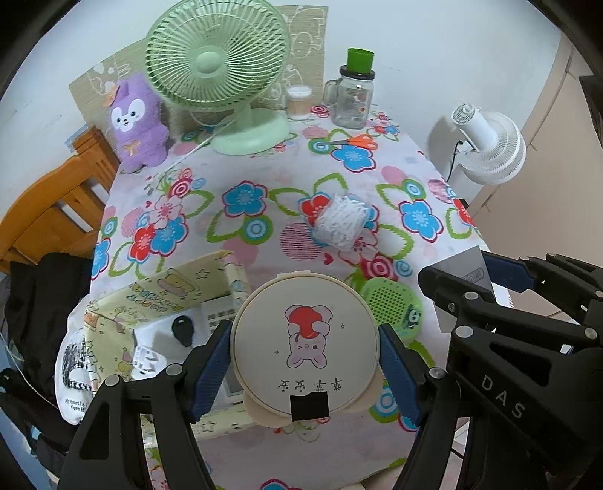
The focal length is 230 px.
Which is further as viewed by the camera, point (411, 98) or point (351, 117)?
point (411, 98)

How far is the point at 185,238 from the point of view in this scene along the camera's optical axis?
323 millimetres

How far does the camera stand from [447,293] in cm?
10.1

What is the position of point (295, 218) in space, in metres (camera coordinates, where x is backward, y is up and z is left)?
(-0.337, 0.067, 0.012)

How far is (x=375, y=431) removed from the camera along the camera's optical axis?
21.3 cm

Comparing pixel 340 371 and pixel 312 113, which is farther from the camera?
pixel 312 113

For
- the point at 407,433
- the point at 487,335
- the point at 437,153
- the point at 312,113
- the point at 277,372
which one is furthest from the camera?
the point at 437,153

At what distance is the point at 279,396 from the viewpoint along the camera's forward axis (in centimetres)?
9.5

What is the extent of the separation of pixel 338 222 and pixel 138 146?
17.00 inches

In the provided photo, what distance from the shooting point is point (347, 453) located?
20.1 centimetres

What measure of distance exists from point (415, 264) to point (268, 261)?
20.8cm

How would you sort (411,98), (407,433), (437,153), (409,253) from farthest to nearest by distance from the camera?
(437,153)
(411,98)
(409,253)
(407,433)

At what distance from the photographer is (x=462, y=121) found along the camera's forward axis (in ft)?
1.530

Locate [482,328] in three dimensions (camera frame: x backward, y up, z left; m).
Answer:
(-0.070, -0.026, -0.072)

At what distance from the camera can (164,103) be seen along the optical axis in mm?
364

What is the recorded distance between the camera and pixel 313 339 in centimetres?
10.6

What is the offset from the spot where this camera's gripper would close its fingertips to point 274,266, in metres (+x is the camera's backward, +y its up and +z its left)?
(-0.172, 0.030, 0.039)

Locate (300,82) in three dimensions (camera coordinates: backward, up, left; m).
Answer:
(-0.435, 0.438, 0.009)

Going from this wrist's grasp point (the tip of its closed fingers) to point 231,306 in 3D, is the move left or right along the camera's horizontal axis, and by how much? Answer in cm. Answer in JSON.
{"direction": "left", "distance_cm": 8.2}

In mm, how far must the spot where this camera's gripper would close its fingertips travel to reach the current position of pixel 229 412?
117

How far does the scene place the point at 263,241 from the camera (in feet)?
1.048

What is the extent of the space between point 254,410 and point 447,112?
95.1 centimetres

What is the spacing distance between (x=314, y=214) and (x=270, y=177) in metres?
0.108

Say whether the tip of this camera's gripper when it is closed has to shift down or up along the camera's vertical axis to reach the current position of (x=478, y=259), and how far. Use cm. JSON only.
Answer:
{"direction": "up", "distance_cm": 3.7}

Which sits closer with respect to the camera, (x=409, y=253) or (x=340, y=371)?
(x=340, y=371)

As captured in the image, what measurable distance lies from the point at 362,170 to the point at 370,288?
226 millimetres

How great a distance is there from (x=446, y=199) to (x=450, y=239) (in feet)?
0.308
